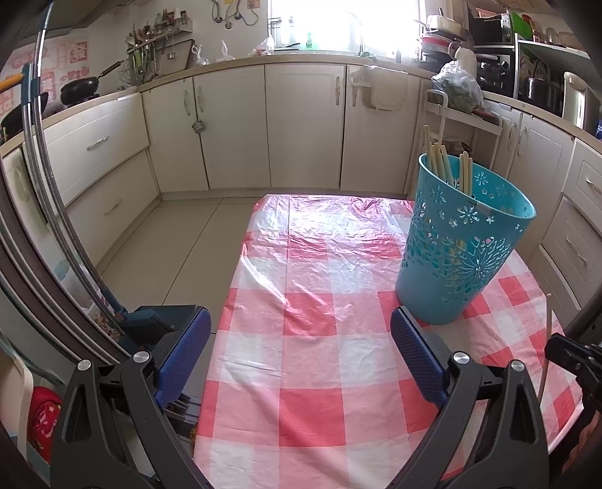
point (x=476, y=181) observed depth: 208 millimetres
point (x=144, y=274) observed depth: 847 millimetres
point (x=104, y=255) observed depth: 831 millimetres
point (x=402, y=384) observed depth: 174 millimetres
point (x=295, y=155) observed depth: 1110 millimetres
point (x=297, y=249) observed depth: 321 millimetres
